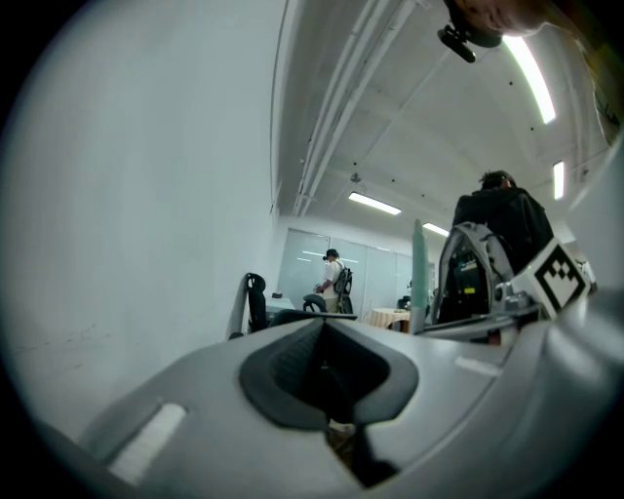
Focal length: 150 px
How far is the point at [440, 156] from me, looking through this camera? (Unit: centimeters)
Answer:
201 cm
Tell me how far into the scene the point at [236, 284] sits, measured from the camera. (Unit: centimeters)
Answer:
102 cm
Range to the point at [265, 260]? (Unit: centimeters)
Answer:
239 cm
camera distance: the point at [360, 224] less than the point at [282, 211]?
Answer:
no
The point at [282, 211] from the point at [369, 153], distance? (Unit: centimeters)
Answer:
211 cm
